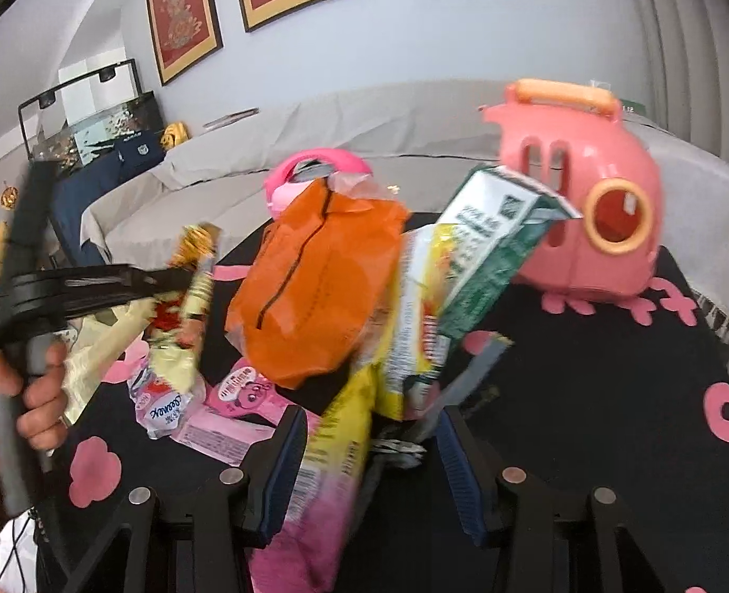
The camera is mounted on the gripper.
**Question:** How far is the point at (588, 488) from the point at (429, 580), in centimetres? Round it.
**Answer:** Looks like 10 centimetres.

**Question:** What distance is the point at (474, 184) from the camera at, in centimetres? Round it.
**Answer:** Roughly 20 centimetres from the viewpoint.

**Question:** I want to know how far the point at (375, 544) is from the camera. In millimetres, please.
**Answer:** The camera is 128 millimetres from the point at (375, 544).

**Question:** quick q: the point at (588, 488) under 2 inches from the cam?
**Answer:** No.

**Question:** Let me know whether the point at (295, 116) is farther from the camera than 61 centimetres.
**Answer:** Yes.

